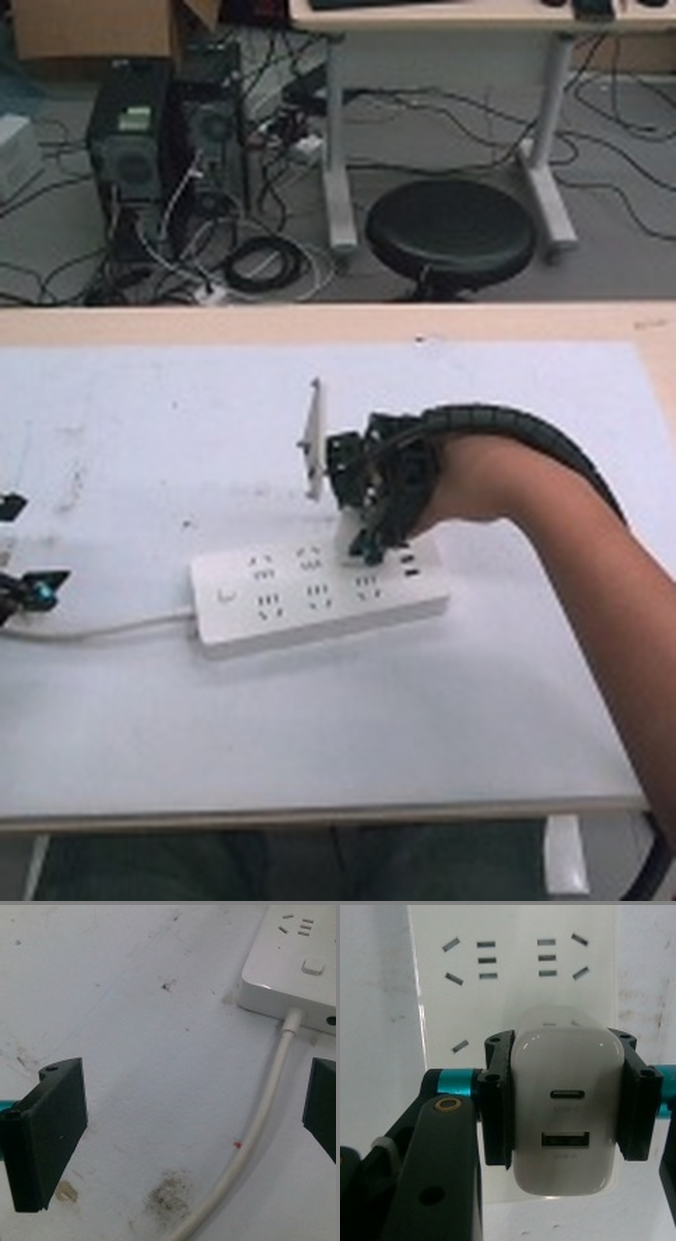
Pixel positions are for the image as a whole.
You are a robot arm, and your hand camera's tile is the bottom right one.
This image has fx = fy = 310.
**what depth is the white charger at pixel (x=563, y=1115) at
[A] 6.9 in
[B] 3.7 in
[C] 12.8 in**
[B] 3.7 in

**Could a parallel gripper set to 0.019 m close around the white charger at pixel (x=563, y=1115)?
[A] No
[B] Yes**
[A] No

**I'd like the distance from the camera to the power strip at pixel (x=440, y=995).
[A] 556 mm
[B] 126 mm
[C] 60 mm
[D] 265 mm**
[B] 126 mm

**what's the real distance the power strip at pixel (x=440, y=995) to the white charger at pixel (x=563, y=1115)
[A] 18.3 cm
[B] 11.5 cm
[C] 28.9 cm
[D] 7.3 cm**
[D] 7.3 cm

